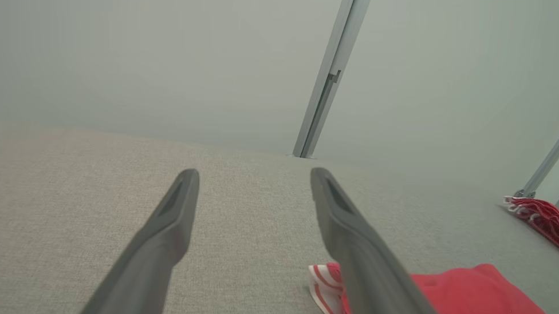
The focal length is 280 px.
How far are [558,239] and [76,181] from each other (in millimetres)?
703

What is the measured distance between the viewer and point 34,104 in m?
0.592

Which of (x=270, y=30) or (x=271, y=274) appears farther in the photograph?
(x=270, y=30)

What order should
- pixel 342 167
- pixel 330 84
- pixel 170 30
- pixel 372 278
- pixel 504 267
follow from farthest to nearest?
1. pixel 330 84
2. pixel 170 30
3. pixel 342 167
4. pixel 504 267
5. pixel 372 278

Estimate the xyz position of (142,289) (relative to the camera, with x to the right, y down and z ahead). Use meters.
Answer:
(-0.030, 0.030, 0.059)

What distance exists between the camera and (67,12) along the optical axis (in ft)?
1.751

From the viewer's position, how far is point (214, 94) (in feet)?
2.287

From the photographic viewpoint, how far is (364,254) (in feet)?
0.229

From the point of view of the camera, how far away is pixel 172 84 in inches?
25.92

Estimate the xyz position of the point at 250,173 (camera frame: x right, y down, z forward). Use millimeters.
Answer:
(-42, 24, 398)

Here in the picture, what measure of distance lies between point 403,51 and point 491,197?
0.426 metres

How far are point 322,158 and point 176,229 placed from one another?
823 millimetres

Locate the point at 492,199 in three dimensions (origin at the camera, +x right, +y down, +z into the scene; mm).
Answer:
(427, 86, 573)

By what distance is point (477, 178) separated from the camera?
105.1cm

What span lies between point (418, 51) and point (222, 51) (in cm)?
53.2

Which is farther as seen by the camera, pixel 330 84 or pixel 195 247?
pixel 330 84

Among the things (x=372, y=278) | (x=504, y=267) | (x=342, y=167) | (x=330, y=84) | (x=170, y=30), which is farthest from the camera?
(x=330, y=84)

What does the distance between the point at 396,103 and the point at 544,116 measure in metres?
0.572

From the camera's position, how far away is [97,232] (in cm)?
23.0

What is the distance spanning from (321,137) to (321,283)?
64.9cm

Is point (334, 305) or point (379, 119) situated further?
point (379, 119)

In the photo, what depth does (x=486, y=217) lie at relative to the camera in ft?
1.565

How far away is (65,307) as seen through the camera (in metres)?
0.171
